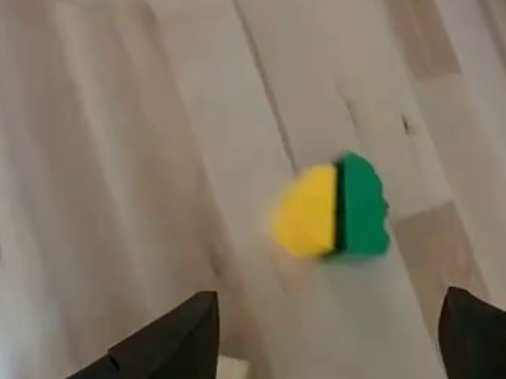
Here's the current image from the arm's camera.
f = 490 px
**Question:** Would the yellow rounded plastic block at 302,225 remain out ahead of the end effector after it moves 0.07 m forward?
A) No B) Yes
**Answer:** B

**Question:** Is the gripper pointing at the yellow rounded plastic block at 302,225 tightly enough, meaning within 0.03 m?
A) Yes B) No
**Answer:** A

